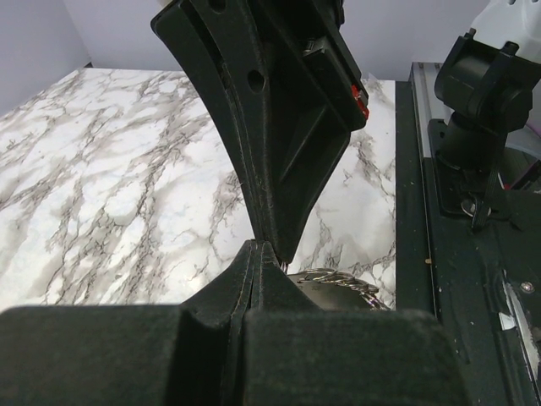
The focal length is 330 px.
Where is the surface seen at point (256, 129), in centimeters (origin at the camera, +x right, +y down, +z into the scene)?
(-0.7, -3.4, 14.5)

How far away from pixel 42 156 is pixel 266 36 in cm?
51.6

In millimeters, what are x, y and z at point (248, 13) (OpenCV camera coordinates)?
(-9, -74, 126)

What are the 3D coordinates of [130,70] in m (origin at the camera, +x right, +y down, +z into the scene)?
(-0.316, -0.303, 0.731)

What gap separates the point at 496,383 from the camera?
249 millimetres

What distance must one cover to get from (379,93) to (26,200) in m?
0.570

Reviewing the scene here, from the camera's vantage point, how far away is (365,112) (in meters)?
0.175

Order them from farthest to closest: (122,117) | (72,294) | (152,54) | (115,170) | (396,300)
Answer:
(152,54), (122,117), (115,170), (72,294), (396,300)

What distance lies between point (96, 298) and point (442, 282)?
33.7cm

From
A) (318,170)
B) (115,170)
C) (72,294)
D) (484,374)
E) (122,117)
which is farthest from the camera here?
(122,117)

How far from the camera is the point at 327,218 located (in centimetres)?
37.9

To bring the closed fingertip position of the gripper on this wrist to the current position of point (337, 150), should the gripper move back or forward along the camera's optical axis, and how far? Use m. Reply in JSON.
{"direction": "forward", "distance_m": 0.027}

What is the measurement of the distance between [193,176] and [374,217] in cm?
24.1

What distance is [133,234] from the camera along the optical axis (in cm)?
38.1

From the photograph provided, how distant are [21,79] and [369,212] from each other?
715 millimetres

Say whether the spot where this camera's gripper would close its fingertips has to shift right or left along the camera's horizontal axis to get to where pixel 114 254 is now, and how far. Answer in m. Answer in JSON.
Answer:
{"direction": "left", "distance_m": 0.168}

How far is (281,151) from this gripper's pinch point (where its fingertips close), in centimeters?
4.6

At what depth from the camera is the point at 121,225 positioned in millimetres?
393

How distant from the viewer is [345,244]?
1.151 ft

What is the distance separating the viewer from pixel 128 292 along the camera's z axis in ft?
1.071

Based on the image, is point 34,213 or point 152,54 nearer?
point 34,213

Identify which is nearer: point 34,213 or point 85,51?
point 34,213

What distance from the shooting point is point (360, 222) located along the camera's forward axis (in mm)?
371

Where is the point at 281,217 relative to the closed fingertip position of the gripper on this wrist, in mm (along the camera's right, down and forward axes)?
(11, -14, 3)

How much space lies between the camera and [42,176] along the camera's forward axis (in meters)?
0.473

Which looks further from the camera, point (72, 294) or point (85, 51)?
point (85, 51)

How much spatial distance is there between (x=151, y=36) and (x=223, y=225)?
1.848 ft
